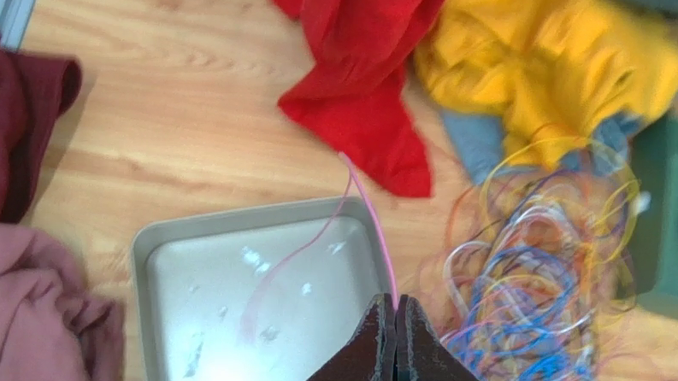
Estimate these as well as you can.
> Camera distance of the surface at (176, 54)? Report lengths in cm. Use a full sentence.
The z-distance from the camera to the surface at (176, 54) is 53.5 centimetres.
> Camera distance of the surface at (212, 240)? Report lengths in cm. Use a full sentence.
The z-distance from the camera to the surface at (212, 240) is 47.3 centimetres.
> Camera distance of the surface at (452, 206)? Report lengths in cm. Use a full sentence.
The z-distance from the camera to the surface at (452, 206) is 51.1 centimetres.
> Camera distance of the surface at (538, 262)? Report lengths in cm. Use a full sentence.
The z-distance from the camera to the surface at (538, 262) is 45.5 centimetres.
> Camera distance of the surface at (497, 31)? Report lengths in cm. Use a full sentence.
The z-distance from the camera to the surface at (497, 31) is 48.3 centimetres.
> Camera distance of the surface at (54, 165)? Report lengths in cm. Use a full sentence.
The z-distance from the camera to the surface at (54, 165) is 48.5 centimetres.
